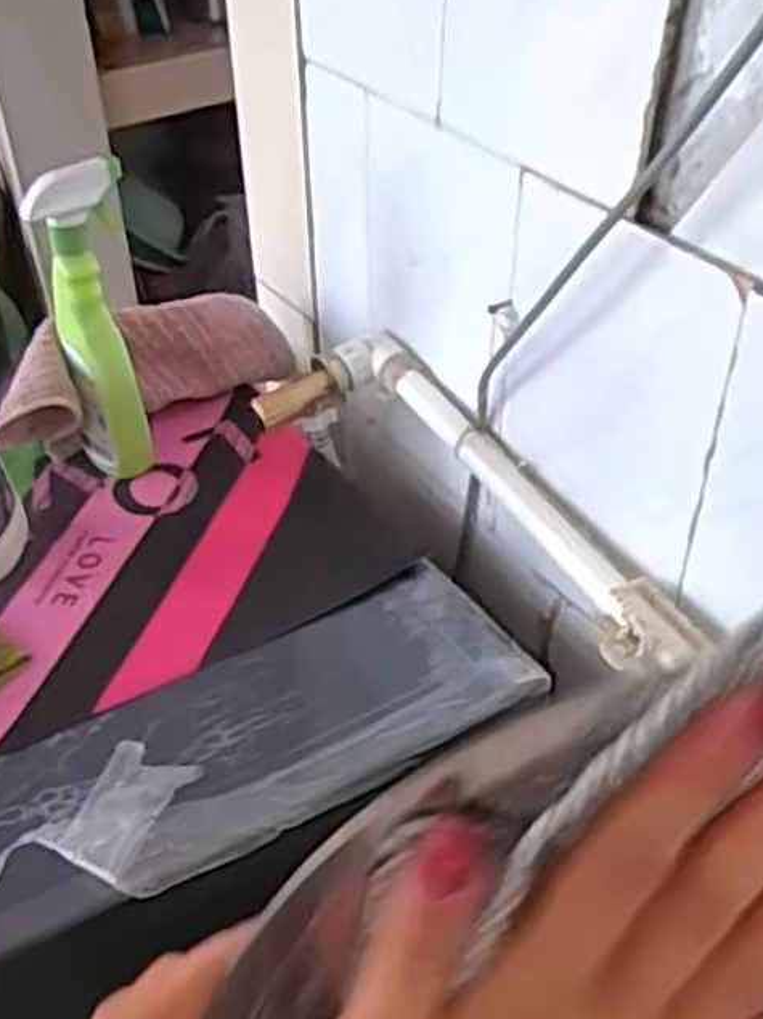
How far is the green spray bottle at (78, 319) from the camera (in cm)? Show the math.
Opposite edges: (70, 165), (113, 479)
Real size ≈ 25.4 cm
Apparent size = √((113 − 70)² + (479 − 165)²) = 317 px
Focal length ≈ 1030 px
Depth = focal length × real size / apparent size = 1030 × 25.4 / 317 = 82.5 cm
